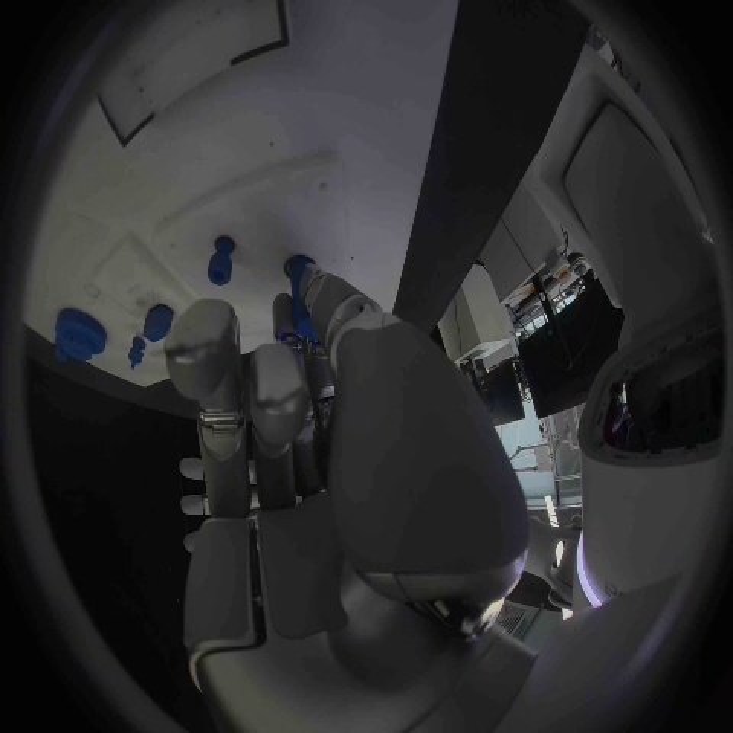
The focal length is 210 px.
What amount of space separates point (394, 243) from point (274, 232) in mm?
85

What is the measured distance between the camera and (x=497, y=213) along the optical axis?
131 mm

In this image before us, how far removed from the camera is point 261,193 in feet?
0.264

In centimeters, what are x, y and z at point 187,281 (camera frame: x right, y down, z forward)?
(-12.0, -4.6, 10.6)

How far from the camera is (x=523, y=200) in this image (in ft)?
2.119

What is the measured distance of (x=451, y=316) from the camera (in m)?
1.511

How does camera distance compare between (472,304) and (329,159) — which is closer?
(329,159)

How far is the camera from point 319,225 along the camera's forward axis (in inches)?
4.30

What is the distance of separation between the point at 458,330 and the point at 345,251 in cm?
153.7

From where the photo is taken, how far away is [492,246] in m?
0.885

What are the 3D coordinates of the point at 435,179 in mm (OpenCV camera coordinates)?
(45, -92, 102)

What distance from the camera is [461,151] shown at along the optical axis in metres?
0.087

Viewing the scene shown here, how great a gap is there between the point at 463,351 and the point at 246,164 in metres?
1.614

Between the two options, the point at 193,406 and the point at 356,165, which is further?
the point at 193,406

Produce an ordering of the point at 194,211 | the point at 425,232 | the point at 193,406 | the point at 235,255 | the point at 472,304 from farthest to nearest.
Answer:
the point at 472,304 > the point at 193,406 > the point at 425,232 > the point at 235,255 > the point at 194,211

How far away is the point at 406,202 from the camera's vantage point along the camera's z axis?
0.112 metres

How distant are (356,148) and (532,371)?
1.133m

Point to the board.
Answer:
(170,184)
